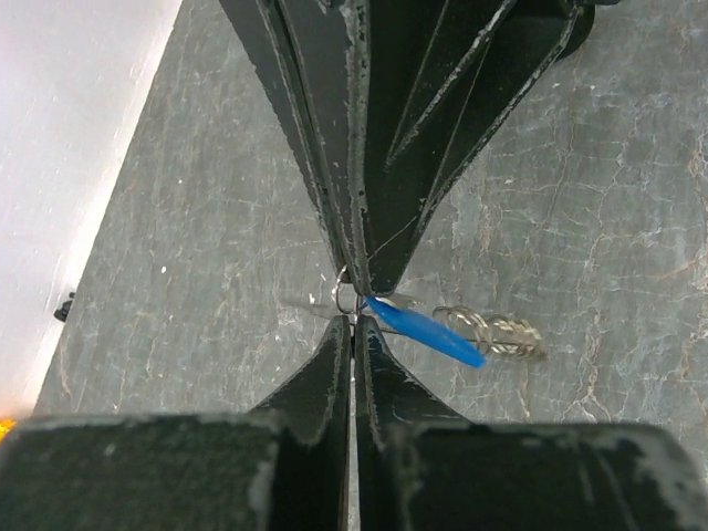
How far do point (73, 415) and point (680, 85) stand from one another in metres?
0.651

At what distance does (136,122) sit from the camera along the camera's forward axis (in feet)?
1.962

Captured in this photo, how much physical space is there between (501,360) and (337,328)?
211mm

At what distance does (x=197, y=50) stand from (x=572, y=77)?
1.383 ft

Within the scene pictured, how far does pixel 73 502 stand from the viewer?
0.031m

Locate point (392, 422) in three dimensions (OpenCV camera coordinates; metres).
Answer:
(0.006, 0.024, 0.074)

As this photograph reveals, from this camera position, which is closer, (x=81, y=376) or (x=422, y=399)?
(x=422, y=399)

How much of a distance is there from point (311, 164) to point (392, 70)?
0.082 feet

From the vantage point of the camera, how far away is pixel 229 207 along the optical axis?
1.562 ft

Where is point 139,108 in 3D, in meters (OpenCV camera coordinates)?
(-0.267, -0.196, 0.598)

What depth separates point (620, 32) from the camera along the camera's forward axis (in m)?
0.310

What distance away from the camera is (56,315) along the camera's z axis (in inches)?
23.85

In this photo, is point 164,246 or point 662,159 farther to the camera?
point 164,246

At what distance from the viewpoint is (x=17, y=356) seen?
598 mm

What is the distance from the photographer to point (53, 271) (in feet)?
1.967

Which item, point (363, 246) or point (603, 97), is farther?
point (603, 97)

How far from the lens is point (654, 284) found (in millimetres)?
274
